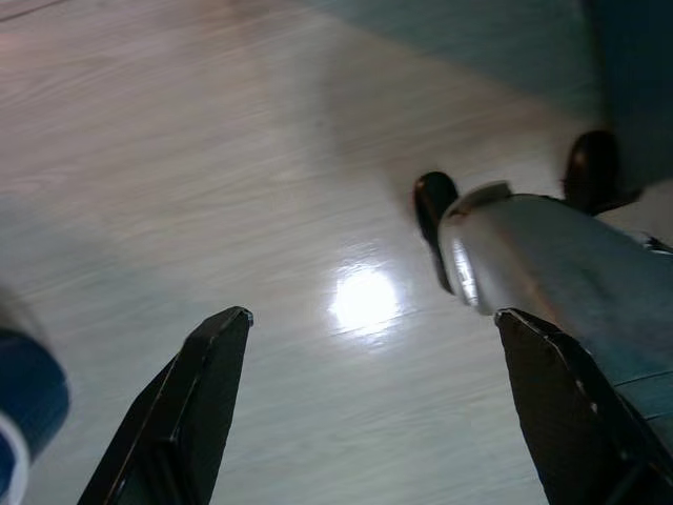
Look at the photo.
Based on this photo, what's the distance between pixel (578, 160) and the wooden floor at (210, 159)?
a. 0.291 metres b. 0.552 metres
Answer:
b. 0.552 metres
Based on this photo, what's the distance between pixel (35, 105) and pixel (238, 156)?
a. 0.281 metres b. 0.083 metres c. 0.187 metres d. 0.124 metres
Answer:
a. 0.281 metres
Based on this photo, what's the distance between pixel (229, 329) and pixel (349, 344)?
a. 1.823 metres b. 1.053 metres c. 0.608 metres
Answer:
c. 0.608 metres
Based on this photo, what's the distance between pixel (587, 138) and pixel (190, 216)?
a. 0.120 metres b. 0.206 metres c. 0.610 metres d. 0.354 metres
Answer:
c. 0.610 metres
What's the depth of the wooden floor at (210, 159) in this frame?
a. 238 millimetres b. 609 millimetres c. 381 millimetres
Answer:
b. 609 millimetres
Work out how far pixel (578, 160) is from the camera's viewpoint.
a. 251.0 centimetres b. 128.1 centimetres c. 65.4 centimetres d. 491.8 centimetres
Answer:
c. 65.4 centimetres
